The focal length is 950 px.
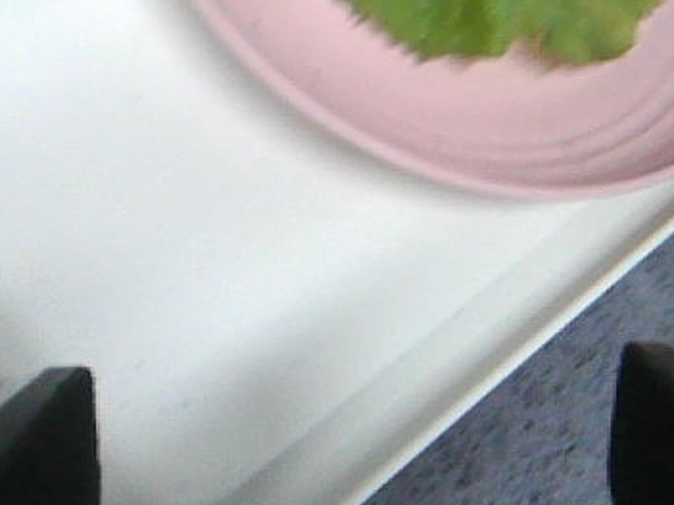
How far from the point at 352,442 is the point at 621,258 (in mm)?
87

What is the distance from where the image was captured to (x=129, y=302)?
216mm

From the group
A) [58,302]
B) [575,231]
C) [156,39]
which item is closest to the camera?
[58,302]

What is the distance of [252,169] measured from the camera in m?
0.232

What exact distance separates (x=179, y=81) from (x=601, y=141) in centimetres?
11.4

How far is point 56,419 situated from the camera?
105mm

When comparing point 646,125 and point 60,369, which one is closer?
point 60,369

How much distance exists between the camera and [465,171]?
22.2 centimetres

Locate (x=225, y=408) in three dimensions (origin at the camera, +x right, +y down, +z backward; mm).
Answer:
(-25, 35, -218)

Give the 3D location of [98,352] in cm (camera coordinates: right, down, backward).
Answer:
(-5.2, 2.2, -21.2)

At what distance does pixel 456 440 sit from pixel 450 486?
1.1 cm

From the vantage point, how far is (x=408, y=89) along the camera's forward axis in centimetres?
24.6

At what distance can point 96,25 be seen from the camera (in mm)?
230

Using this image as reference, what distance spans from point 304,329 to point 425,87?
0.072m

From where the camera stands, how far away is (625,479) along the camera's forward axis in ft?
0.389

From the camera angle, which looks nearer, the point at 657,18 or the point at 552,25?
the point at 552,25

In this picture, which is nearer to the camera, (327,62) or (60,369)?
(60,369)

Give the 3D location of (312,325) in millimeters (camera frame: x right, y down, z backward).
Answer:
(-6, 17, -228)

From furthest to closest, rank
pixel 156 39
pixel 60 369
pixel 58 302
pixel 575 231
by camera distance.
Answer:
pixel 575 231 > pixel 156 39 > pixel 58 302 > pixel 60 369

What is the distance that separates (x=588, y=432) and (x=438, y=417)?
0.049m

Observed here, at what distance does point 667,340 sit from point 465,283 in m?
0.062

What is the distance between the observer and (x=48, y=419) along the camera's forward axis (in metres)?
0.102

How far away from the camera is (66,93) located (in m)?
0.224
